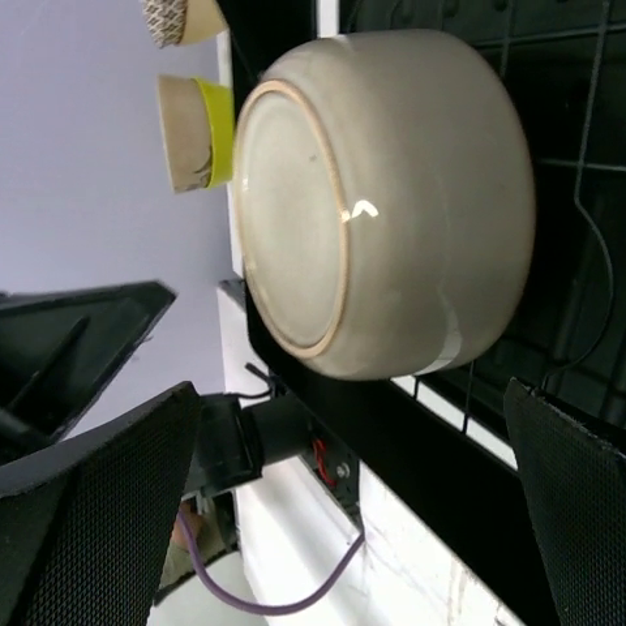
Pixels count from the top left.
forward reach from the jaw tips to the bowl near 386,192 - 44mm
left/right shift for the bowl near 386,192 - 10mm right
